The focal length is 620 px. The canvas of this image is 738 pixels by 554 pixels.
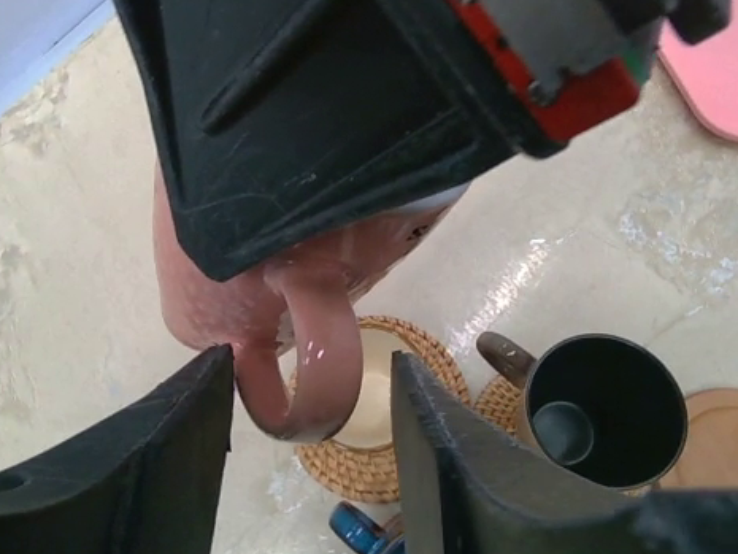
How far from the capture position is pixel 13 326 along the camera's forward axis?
0.403m

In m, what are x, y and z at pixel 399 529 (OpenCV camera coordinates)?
(0.014, 0.119, 0.296)

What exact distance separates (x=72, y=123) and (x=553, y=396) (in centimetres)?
38.8

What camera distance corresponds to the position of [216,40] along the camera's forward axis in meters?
0.084

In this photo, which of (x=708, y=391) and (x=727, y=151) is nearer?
(x=708, y=391)

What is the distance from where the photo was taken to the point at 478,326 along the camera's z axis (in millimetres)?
379

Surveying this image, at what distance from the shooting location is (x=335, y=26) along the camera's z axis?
75mm

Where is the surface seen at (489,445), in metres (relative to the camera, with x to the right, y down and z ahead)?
(0.017, 0.024, 0.090)

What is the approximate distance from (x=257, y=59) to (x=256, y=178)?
21 mm

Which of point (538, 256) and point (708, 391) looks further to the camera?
point (538, 256)

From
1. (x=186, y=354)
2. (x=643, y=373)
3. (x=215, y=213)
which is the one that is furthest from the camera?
(x=186, y=354)

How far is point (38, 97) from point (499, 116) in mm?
502

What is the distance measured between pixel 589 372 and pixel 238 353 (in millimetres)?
216

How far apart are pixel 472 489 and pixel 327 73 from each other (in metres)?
0.054

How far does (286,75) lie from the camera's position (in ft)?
0.270

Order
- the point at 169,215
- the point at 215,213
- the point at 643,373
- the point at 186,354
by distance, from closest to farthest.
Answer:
the point at 215,213
the point at 169,215
the point at 643,373
the point at 186,354

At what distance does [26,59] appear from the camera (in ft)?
1.580

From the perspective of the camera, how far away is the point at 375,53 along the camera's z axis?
0.244ft

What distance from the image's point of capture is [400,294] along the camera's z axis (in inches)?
15.35

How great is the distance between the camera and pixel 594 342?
0.281 meters

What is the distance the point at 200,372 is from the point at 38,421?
0.319m

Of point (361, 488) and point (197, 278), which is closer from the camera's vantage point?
point (197, 278)

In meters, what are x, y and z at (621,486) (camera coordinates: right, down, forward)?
(0.105, 0.087, 0.262)
